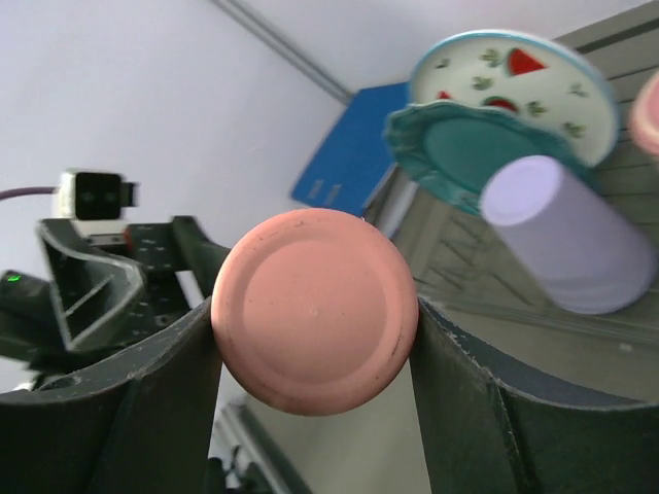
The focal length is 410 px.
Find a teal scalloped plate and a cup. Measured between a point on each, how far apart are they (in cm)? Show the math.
Teal scalloped plate: pixel (449, 144), depth ≈ 40.2 cm
Cup: pixel (587, 256), depth ≈ 28.6 cm
Offset across the image ≈ 12.8 cm
Depth offset = 40.2 - 28.6 = 11.6 cm
Distance = sqrt(offset across the image^2 + depth offset^2) = sqrt(12.8^2 + 11.6^2) = 17.3 cm
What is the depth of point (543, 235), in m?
0.276
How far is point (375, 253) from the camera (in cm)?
11.9
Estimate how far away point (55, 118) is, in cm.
68.1
